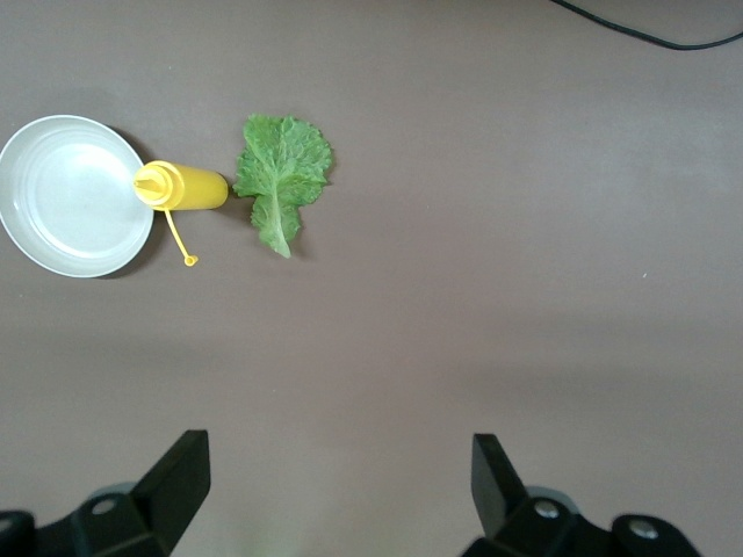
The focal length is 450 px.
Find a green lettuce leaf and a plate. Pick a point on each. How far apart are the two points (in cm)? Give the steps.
Green lettuce leaf: pixel (285, 161), depth ≈ 54.7 cm
Plate: pixel (73, 214), depth ≈ 57.4 cm
Gap in the image plane ≈ 28.5 cm
Depth gap = 57.4 − 54.7 = 2.7 cm
Total distance = √(gap in the image plane² + depth gap²) = √(28.5² + 2.7²) = 28.6 cm
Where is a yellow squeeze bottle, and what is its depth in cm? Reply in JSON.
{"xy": [168, 186], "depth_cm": 42.5}
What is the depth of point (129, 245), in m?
0.573
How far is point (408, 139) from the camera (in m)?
0.554
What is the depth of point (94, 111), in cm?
55.7
